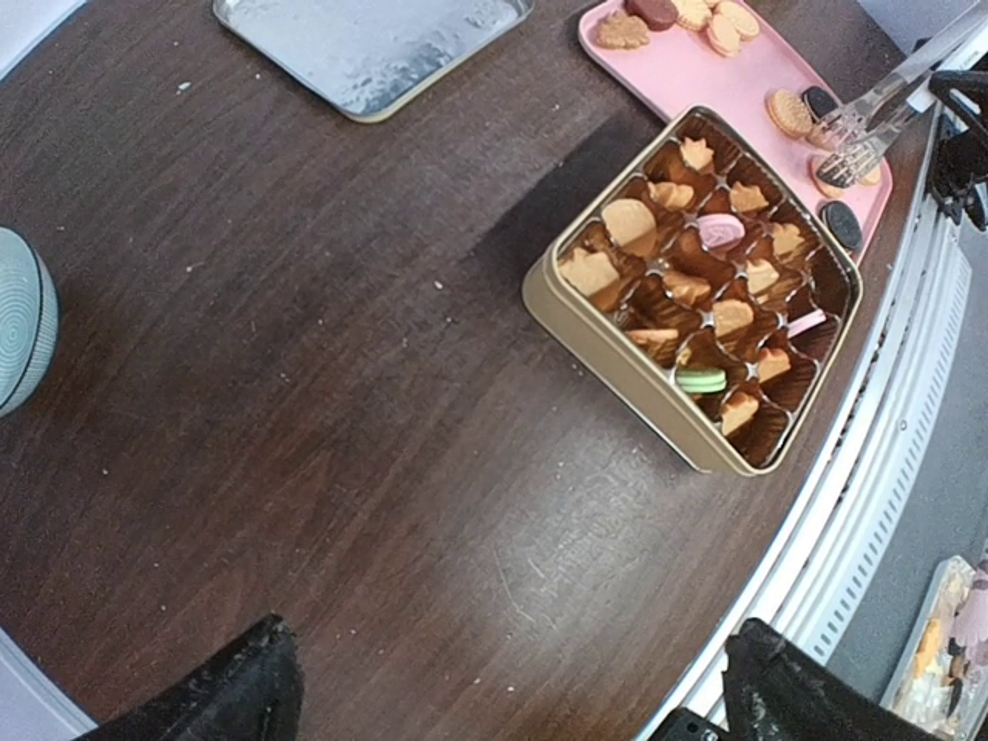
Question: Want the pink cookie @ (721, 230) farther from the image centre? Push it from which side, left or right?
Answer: Left

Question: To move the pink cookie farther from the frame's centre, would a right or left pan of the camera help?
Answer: Left

